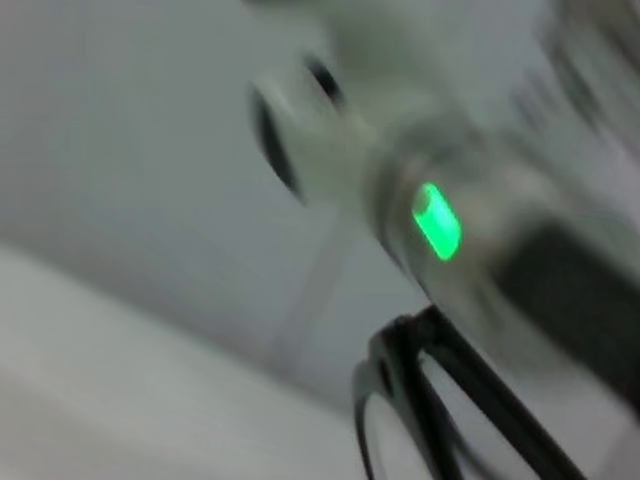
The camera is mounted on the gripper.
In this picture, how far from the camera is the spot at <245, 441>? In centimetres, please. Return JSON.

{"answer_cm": 73.1}

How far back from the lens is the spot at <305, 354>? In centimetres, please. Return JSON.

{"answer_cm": 89.1}

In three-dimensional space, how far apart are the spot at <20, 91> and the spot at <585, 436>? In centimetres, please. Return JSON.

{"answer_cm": 53.7}

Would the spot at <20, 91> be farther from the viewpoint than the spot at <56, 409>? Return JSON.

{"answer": true}

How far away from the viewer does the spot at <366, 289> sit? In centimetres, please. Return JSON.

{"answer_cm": 87.9}

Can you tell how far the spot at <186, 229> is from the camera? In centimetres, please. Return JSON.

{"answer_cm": 86.4}

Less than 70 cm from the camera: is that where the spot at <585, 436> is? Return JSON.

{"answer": false}

